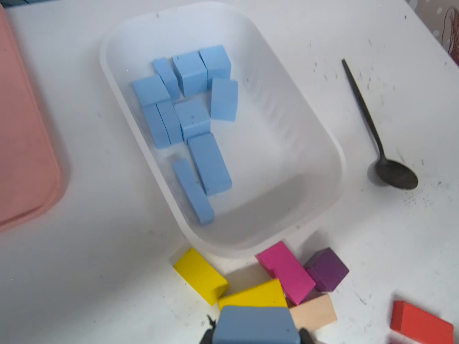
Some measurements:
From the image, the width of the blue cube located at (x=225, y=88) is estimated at 29 millimetres.
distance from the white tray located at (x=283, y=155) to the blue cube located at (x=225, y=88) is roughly 97 millimetres
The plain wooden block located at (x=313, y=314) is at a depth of 227 millimetres.
